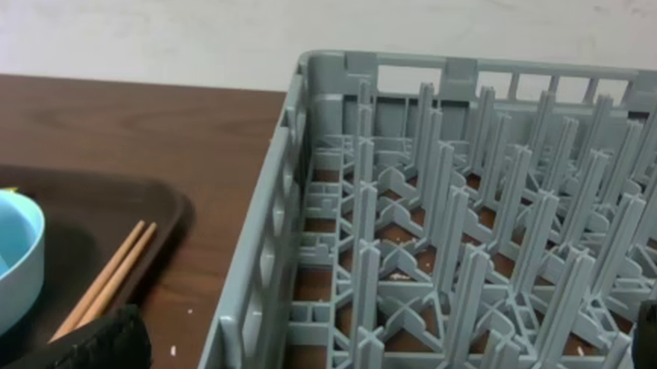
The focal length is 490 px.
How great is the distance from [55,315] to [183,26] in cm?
37.7

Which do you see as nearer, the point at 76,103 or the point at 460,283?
the point at 460,283

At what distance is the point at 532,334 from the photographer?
0.927 feet

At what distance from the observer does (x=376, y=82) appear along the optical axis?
17.57 inches

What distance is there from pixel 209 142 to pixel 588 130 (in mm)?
370

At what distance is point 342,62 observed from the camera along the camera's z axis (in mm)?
438

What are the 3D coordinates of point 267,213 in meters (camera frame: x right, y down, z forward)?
(-0.028, 0.014, 0.241)

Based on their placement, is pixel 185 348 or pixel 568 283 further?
pixel 185 348

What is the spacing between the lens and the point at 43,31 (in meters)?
0.607

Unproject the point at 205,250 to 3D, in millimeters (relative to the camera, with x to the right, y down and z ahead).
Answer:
(-87, 47, 367)

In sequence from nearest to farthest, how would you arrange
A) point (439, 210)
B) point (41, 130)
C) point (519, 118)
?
point (439, 210) → point (519, 118) → point (41, 130)

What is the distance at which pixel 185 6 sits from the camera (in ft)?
1.877

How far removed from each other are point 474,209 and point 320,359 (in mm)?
199

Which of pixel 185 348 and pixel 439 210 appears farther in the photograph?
pixel 439 210

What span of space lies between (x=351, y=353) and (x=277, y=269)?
0.204 ft

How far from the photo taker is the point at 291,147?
1.054ft

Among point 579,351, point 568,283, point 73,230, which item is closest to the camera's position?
point 568,283

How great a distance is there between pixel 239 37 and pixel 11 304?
38.1 centimetres

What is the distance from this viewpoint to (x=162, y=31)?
0.590 meters

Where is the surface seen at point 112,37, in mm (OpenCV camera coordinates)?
(-253, -175, 602)

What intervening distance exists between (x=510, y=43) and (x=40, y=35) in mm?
557

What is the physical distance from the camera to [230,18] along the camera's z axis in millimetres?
573

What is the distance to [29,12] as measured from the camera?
59.7 cm
